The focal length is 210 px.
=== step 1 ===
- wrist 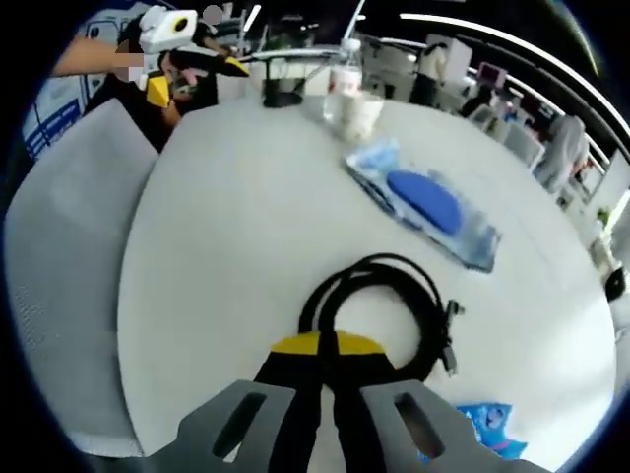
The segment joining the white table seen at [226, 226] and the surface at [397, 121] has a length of 0.465 m.
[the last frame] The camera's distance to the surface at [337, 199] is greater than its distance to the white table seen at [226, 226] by 0.039 m.
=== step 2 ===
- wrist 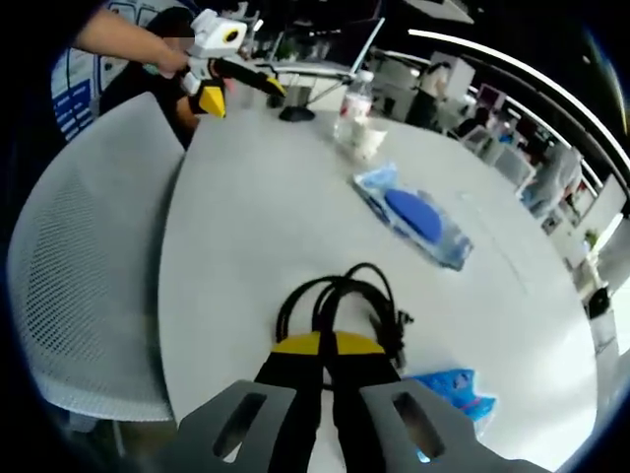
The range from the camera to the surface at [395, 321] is 0.180 m.
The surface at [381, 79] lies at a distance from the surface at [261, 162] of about 4.944 m.
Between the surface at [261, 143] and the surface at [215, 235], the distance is 0.244 m.
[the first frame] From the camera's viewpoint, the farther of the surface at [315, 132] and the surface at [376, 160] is the surface at [315, 132].
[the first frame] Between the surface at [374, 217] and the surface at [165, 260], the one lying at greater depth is the surface at [374, 217].
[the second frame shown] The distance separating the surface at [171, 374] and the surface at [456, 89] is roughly 5.492 m.
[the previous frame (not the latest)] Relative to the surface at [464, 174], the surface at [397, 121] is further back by 0.119 m.
